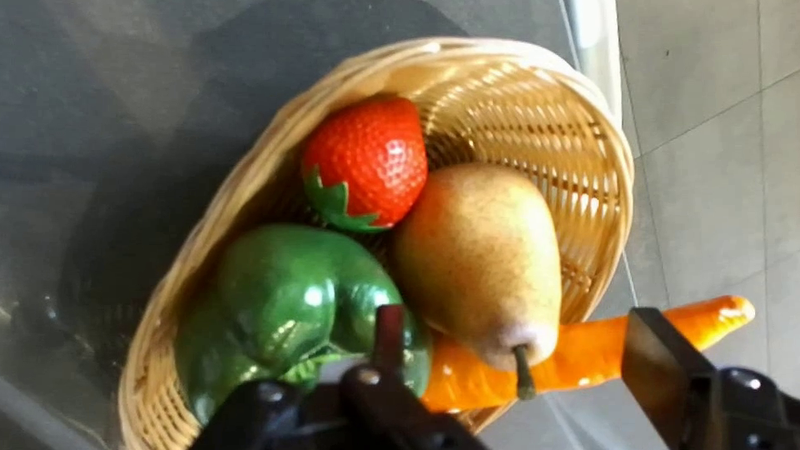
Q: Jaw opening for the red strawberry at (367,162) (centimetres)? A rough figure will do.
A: about 4 centimetres
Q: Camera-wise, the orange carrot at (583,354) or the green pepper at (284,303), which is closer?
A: the green pepper
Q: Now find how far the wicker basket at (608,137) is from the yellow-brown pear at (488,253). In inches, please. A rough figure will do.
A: about 2 inches
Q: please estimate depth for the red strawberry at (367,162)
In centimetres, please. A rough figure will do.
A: about 19 centimetres
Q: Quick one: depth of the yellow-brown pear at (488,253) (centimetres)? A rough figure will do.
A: about 20 centimetres
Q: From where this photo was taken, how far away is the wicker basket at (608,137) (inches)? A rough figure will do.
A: about 8 inches
